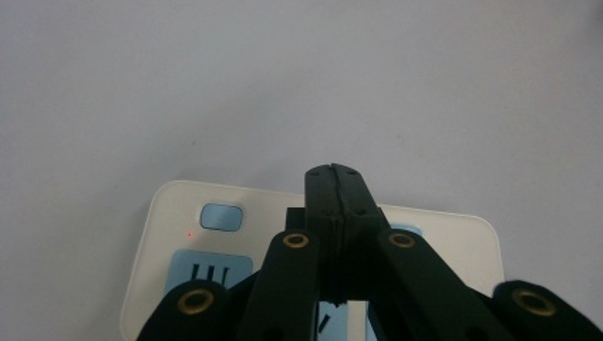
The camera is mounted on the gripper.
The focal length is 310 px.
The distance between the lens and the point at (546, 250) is 18 cm.
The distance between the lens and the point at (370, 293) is 7 cm.
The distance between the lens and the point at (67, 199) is 17 cm.
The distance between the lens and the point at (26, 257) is 15 cm.
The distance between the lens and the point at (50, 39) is 20 cm.
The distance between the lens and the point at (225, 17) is 22 cm.
